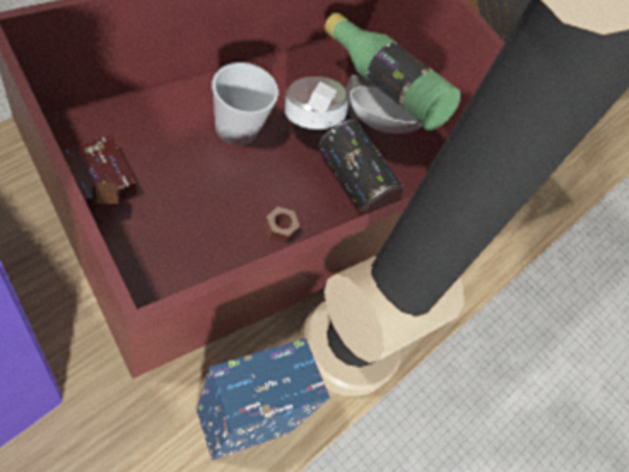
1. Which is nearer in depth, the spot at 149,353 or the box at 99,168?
the spot at 149,353
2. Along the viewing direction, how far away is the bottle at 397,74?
approximately 78.8 cm
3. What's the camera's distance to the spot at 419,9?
approximately 91.4 cm
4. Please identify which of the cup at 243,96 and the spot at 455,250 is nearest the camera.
the spot at 455,250
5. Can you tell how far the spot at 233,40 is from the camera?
approximately 87.1 cm
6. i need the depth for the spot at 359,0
approximately 96.0 cm
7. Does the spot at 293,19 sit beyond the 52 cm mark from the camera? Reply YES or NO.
YES
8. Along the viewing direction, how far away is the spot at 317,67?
approximately 95.4 cm
